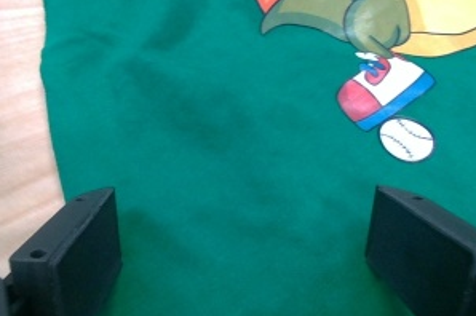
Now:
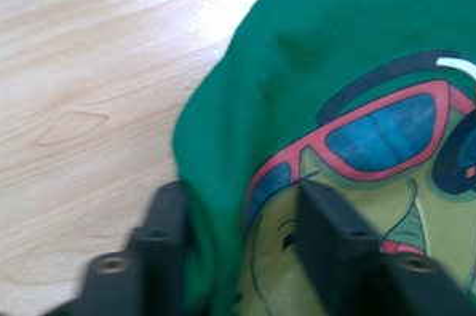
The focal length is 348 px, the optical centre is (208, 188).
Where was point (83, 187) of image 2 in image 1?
out of view
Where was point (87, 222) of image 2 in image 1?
out of view
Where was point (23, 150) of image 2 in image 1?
out of view
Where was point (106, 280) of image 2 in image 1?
on the gripper
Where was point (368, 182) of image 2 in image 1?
out of view
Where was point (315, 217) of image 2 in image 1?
on the gripper
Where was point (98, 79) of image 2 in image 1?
out of view
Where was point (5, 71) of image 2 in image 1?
out of view
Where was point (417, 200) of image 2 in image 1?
out of view
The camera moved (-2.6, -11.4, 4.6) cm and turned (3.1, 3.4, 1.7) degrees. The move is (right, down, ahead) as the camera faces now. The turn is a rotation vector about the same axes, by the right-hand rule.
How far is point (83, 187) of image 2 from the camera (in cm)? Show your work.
Same point in image 1: out of view, so can't triangulate
Depth ≈ 13.3 cm
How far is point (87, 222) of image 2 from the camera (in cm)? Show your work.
Same point in image 1: out of view, so can't triangulate
Depth ≈ 12.6 cm
